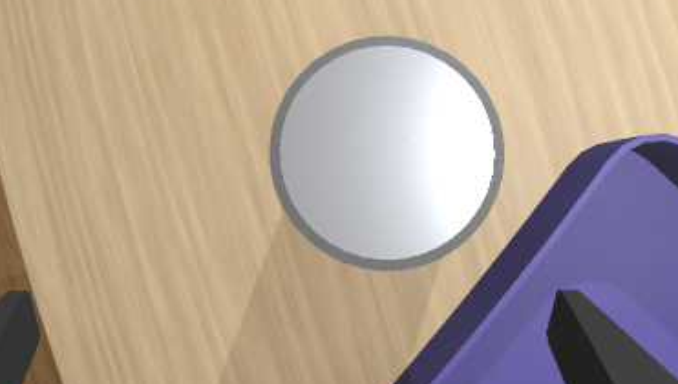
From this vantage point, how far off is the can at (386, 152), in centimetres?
approx. 21.0 cm
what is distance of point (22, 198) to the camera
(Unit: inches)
approx. 13.1 in
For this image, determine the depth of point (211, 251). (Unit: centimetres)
approx. 32.5 cm
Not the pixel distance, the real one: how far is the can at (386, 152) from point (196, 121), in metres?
approx. 0.144 m
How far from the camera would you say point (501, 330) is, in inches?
approx. 12.3 in
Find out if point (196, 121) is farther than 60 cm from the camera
no
